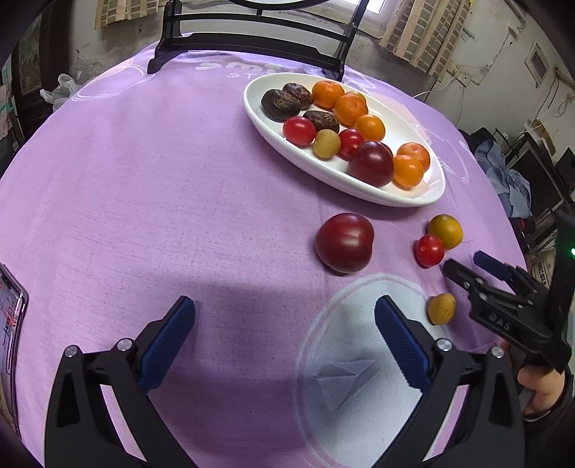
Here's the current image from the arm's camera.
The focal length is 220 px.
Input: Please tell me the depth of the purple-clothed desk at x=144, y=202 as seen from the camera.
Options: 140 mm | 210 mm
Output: 140 mm
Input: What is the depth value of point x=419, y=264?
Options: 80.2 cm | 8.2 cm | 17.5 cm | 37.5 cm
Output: 17.5 cm
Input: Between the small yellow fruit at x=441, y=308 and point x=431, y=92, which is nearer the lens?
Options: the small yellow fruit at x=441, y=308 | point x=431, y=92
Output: the small yellow fruit at x=441, y=308
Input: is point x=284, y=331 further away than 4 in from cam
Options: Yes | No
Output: Yes
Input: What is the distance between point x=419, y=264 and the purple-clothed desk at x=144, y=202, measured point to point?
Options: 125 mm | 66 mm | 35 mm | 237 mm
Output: 237 mm
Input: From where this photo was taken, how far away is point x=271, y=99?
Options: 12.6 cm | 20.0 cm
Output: 20.0 cm
